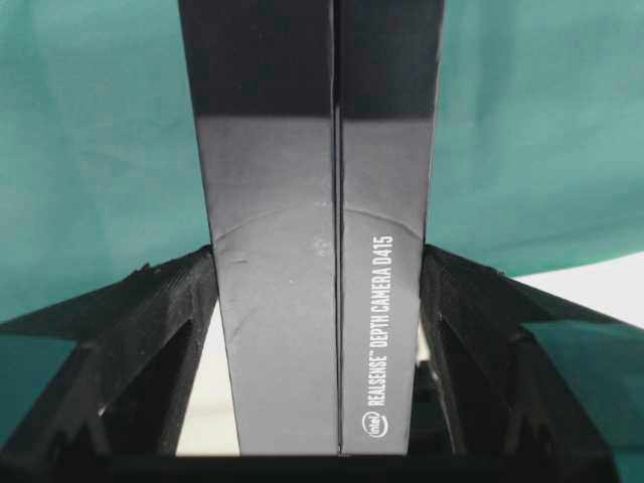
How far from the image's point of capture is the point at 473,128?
0.42 m

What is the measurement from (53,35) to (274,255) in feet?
0.90

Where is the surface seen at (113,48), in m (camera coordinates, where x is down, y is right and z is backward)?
(-0.111, -0.117, -0.377)

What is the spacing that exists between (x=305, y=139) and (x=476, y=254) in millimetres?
353

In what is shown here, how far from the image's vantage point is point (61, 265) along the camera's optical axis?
454 millimetres

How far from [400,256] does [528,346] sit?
0.07m

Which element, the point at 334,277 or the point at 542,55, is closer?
the point at 334,277

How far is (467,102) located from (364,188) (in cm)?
28.2

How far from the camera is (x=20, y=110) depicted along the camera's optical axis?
391 millimetres

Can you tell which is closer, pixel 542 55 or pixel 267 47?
pixel 267 47

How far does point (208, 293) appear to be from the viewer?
171mm

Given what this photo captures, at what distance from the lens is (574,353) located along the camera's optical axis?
0.306ft

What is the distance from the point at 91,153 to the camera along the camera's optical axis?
0.41 metres

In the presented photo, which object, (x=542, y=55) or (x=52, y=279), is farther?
(x=52, y=279)

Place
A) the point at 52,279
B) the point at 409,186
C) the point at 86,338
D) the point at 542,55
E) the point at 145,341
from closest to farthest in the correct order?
the point at 86,338 < the point at 145,341 < the point at 409,186 < the point at 542,55 < the point at 52,279

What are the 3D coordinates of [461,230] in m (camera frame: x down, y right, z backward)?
(-0.004, 0.109, -0.467)

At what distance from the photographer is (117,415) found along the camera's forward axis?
13.3 centimetres

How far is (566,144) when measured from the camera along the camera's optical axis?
0.44 m

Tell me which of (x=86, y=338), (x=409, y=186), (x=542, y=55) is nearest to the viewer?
(x=86, y=338)

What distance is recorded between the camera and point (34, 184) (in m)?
0.42

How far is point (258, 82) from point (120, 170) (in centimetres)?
29.6

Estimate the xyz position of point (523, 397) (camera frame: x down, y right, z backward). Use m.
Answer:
(0.026, 0.034, -0.102)

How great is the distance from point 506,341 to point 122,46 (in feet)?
1.09
